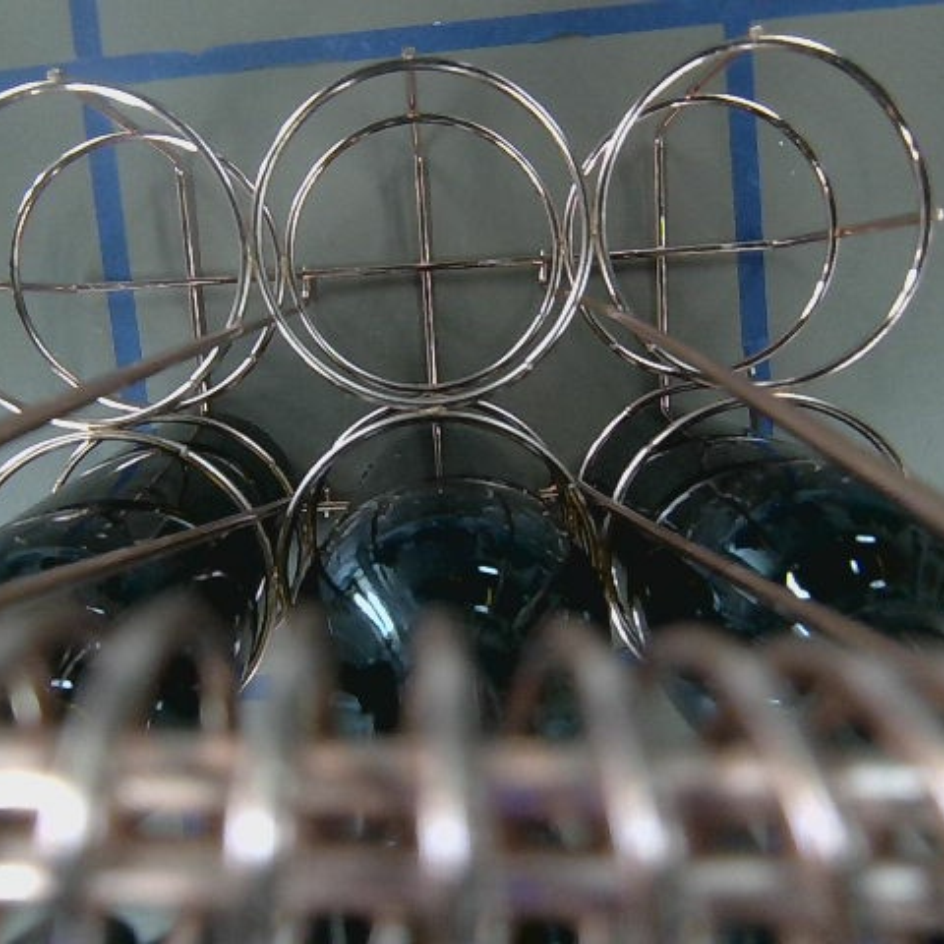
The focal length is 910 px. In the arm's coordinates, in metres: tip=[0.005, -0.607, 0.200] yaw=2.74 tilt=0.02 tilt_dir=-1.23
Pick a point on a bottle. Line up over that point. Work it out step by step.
Bottle: at (474, 549)
Going straight down, the gripper lands at: (475, 581)
Error right in the picture ≈ -0.004 m
Error up in the picture ≈ 0.041 m
Picture right, in the arm's axes = (cos(yaw), sin(yaw)) = (cos(2.74), sin(2.74)) = (-0.920, 0.391)
Picture up, in the arm's axes = (-sin(yaw), cos(yaw)) = (-0.391, -0.920)
Move = error right × picture right + error up × picture up = -0.004 × (-0.920, 0.391) + 0.041 × (-0.391, -0.920) = (-0.012, -0.039) m
Target = tip + move = (0.005, -0.607) + (-0.012, -0.039) = (-0.007, -0.646) m
Distance to move = √((-0.012)² + (-0.039)²) = 0.041 m
Already lined up (within 0.02 m)? 0.041 ≥ 0.02, so no
